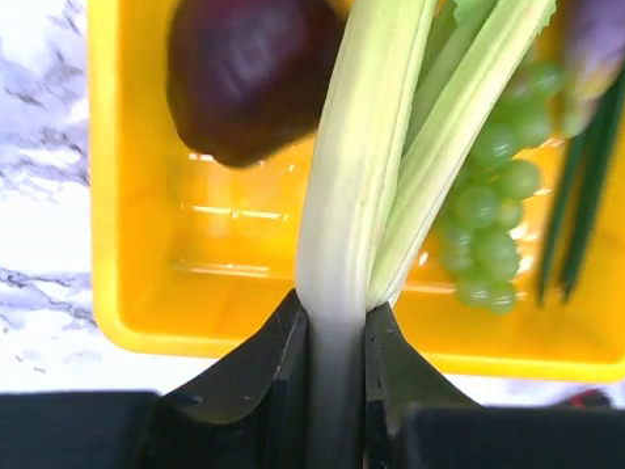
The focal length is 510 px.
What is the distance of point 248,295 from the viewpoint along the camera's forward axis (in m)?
0.26

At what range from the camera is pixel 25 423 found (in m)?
0.03

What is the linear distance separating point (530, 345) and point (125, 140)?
0.654 ft

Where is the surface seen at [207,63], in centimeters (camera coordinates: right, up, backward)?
(-3.5, 5.8, -17.9)

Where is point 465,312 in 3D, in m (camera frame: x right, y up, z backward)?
(0.079, -0.040, -0.259)

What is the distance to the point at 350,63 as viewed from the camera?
117 millimetres

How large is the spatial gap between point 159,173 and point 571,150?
201 mm

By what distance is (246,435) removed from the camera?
0.06 meters

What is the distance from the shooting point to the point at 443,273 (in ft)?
0.89

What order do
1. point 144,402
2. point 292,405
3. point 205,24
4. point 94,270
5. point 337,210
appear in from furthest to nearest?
point 94,270, point 205,24, point 337,210, point 292,405, point 144,402

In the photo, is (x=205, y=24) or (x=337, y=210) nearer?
(x=337, y=210)

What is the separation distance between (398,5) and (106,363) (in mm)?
258

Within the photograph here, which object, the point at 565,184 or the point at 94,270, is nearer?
the point at 94,270

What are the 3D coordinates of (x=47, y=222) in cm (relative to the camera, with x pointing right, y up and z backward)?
(-13.3, 0.6, -27.1)

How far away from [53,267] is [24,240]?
0.063 feet

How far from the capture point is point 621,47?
20.9 centimetres

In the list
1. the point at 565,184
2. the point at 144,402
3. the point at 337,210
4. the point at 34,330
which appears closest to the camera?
the point at 144,402

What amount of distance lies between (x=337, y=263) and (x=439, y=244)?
132mm

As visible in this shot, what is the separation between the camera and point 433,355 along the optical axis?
22.4 cm

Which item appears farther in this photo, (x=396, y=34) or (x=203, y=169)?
(x=203, y=169)

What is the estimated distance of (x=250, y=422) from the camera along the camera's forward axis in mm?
65

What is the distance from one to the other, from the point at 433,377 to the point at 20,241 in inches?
10.04

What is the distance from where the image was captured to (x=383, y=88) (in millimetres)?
115
